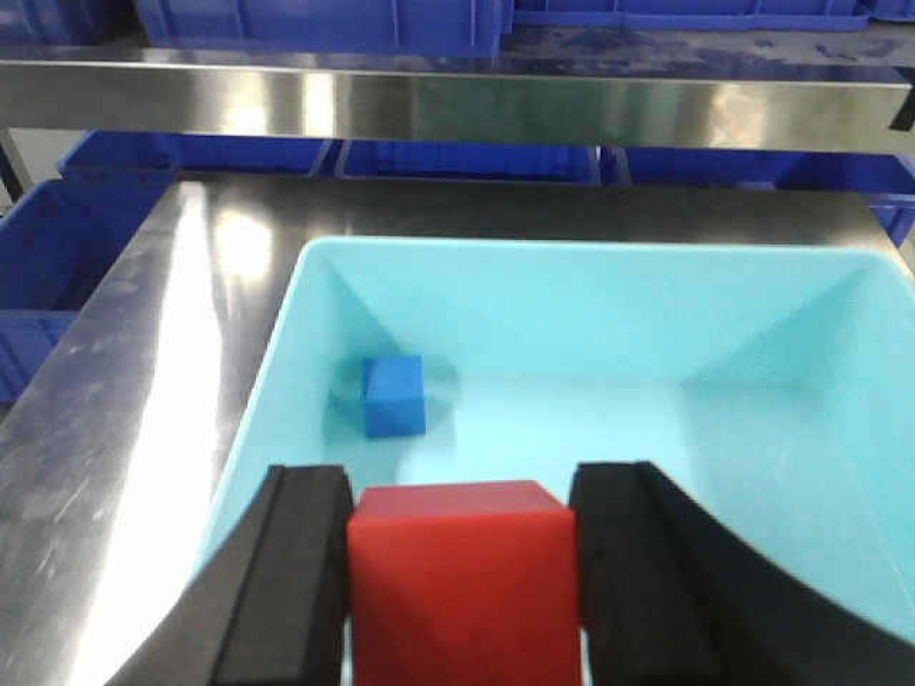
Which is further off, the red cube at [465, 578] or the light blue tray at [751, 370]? the light blue tray
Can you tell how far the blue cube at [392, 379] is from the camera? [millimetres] about 398 mm
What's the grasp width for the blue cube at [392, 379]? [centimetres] about 3.4 cm
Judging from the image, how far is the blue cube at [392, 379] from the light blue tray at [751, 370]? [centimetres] about 22.1 cm
